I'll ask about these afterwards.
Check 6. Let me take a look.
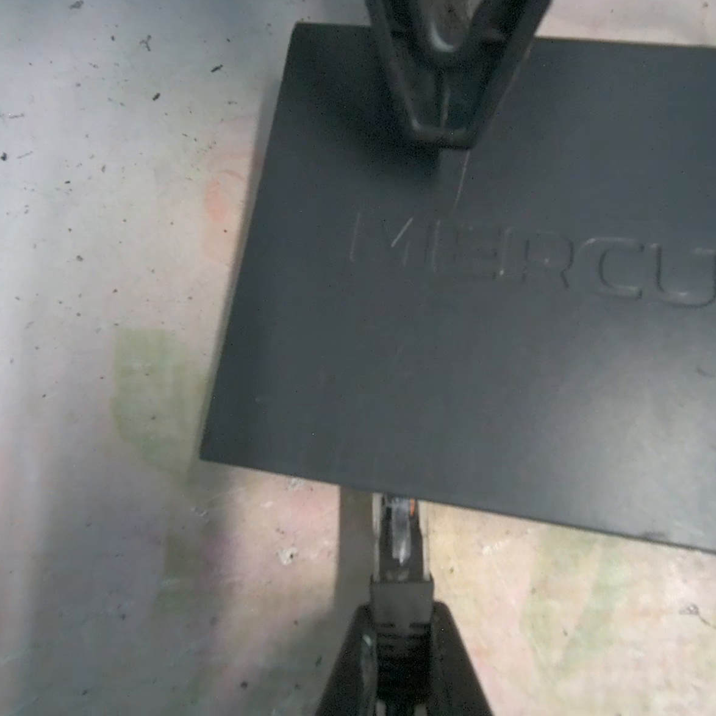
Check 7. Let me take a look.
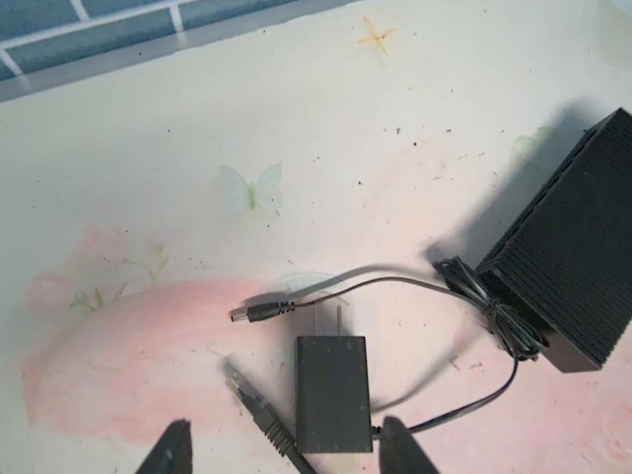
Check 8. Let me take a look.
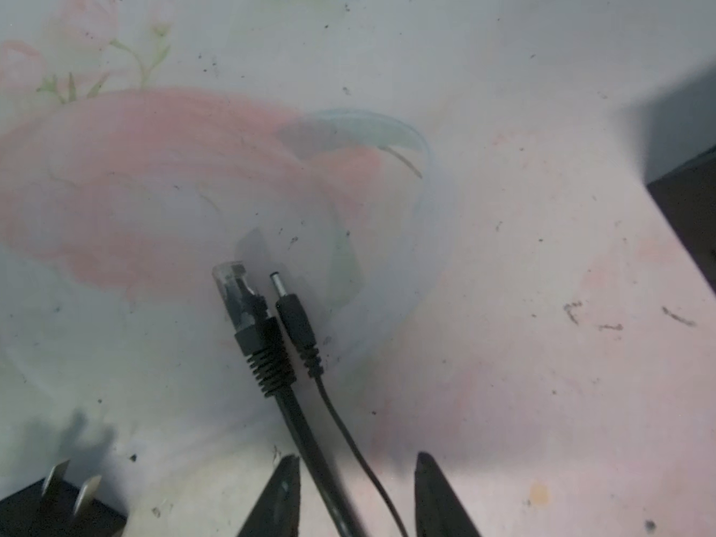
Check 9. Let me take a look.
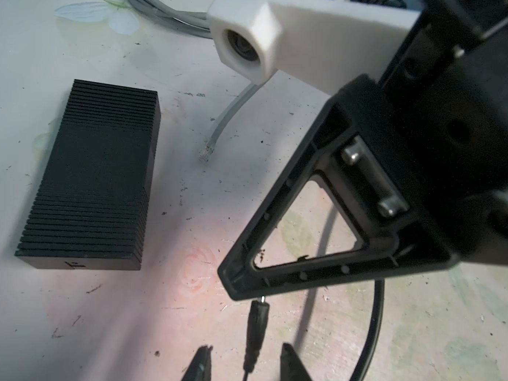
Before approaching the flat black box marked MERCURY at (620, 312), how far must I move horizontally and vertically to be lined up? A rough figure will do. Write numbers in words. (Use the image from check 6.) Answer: right five centimetres, up six centimetres
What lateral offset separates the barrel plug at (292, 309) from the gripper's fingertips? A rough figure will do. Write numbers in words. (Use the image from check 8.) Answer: left two centimetres
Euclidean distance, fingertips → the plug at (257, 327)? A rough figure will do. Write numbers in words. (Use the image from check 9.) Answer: one centimetre
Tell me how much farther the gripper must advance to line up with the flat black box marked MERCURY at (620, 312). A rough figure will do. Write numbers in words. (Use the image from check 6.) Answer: three centimetres
